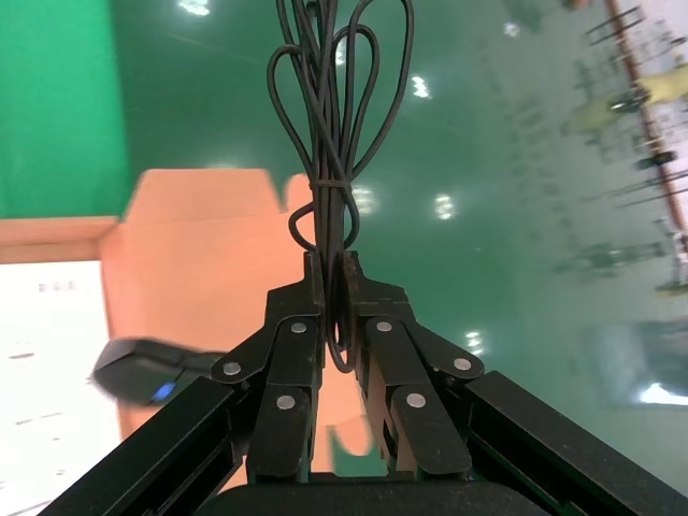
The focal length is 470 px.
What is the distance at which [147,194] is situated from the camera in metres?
0.397

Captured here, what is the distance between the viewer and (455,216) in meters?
0.852

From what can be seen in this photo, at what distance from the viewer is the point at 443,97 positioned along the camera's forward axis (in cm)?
94.1

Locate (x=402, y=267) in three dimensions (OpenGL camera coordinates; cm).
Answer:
(8.4, -1.3, -69.2)

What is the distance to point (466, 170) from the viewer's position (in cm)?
92.7

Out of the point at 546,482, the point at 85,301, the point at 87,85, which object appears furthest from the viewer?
the point at 87,85

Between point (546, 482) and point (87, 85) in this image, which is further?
point (87, 85)

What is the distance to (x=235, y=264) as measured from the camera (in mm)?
446

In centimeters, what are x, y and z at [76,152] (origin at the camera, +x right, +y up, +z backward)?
(-25.7, 10.2, -43.0)

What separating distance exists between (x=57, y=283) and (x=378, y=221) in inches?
16.85

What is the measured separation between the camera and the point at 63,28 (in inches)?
17.77

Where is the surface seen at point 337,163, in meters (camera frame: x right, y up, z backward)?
(-0.002, 0.029, -0.144)

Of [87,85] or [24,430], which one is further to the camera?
[87,85]

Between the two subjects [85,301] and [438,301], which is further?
[438,301]

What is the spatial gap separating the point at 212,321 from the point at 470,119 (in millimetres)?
780

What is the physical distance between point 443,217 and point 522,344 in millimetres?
307

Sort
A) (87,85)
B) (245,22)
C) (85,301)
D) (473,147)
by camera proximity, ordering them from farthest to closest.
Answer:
(473,147)
(245,22)
(87,85)
(85,301)

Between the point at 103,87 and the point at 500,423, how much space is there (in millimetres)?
514

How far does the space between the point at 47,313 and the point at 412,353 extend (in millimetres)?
369

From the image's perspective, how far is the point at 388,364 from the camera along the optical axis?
0.101 metres

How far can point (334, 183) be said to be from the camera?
0.475 ft

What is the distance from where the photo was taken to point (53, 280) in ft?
1.229

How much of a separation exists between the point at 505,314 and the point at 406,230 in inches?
12.29
